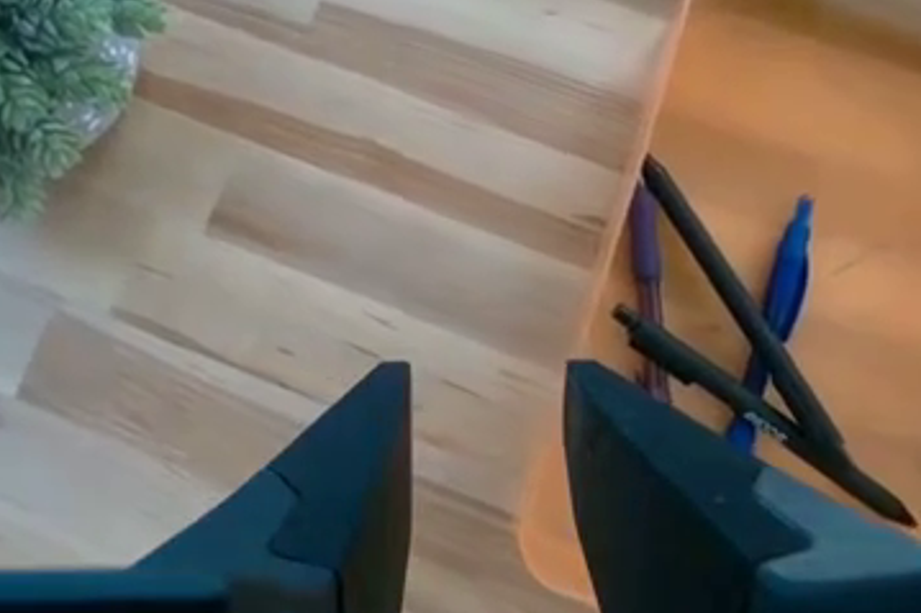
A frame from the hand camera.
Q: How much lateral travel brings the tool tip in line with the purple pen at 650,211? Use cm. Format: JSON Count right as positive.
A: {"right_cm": 8.4}
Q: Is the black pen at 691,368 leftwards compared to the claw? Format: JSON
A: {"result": false}
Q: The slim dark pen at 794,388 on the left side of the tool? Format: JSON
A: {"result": false}
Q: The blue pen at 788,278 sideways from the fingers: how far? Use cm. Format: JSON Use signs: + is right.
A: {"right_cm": 13.7}
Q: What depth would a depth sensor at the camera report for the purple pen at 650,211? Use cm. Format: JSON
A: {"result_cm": 34.4}
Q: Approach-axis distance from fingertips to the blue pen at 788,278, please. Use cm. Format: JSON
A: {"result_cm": 21.5}
